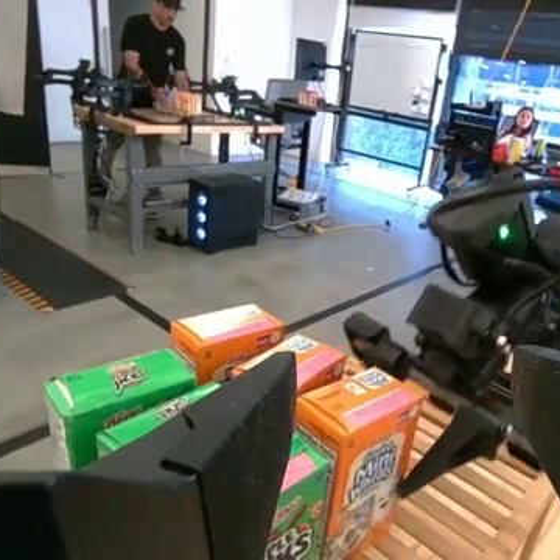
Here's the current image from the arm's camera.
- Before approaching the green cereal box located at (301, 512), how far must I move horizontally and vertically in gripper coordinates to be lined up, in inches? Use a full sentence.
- Aligning the claw with the green cereal box located at (301, 512) in the end effector's frame takes 1.5 in left and 5.5 in down.
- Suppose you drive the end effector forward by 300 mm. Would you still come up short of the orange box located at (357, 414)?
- Nope
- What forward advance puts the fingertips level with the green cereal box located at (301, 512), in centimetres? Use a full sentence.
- Along where the gripper points, the separation between its tips and the green cereal box located at (301, 512) is 10.3 cm.
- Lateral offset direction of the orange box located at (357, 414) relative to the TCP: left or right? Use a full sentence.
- For alignment with the orange box located at (357, 414), the direction of travel is left.
